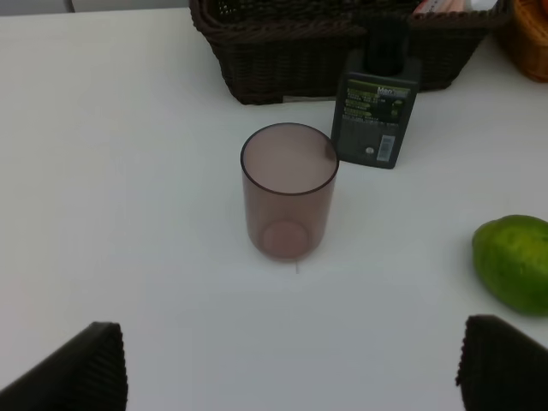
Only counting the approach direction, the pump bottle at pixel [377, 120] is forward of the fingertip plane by 0.329 meters.
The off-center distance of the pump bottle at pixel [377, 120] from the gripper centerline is 0.082 meters to the right.
